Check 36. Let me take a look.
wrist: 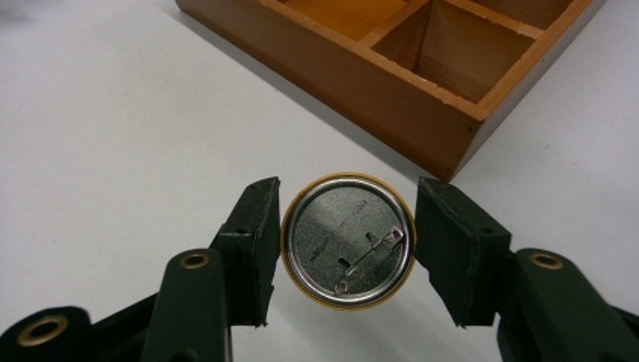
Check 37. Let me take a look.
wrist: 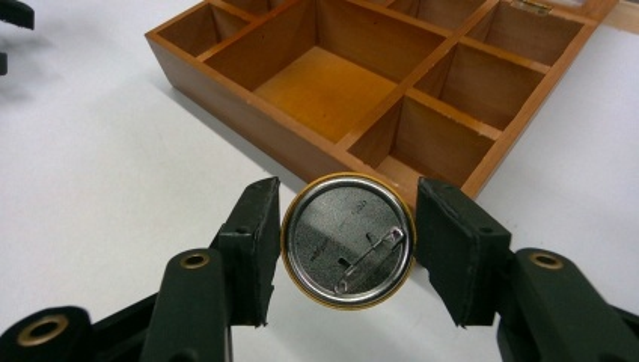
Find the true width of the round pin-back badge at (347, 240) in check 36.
3.6 cm.
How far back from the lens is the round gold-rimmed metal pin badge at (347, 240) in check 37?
9.1 cm.
